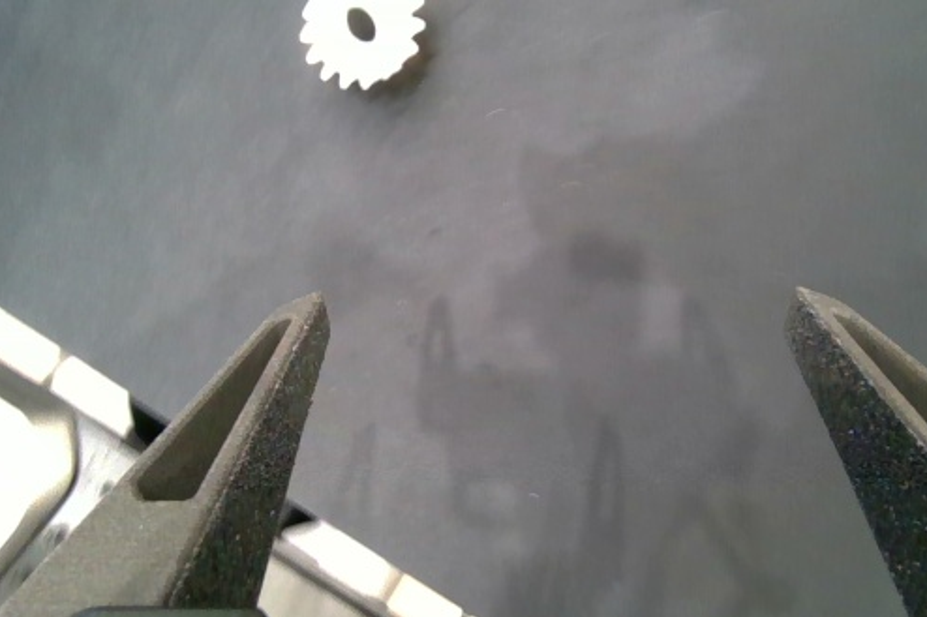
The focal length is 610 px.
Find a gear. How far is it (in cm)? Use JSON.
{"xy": [359, 34], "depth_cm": 22.2}
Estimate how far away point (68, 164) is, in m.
0.263
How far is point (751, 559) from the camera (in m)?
0.260
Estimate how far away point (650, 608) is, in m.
0.269
